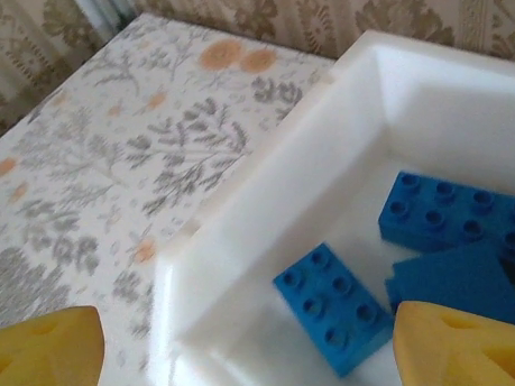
Wedging a spacer between the blue brick at pixel (x=462, y=277) and the blue lego at pixel (x=348, y=327), should it be placed just right or left of the blue brick at pixel (x=462, y=277) in the image?
=> Left
Should an alarm that triggers when the blue brick at pixel (x=462, y=277) is right of the gripper in the camera view stay silent?
=> No
If this photo were printed as a transparency, would the blue lego at pixel (x=348, y=327) appear on the right or left when viewed face-up?
=> Right
